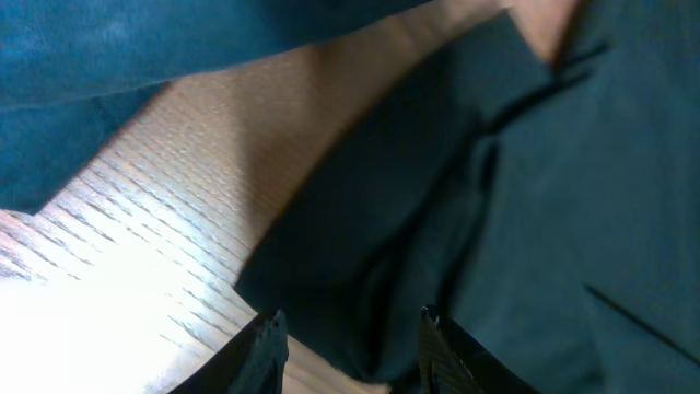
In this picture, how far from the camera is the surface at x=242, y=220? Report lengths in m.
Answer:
0.169
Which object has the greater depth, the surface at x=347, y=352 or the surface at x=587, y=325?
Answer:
surface at x=587, y=325
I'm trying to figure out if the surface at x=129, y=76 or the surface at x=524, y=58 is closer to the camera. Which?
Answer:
surface at x=129, y=76
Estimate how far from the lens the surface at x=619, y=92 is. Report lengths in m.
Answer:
0.235
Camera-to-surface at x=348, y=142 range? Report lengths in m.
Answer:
0.181
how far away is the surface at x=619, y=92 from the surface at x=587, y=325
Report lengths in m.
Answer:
0.160
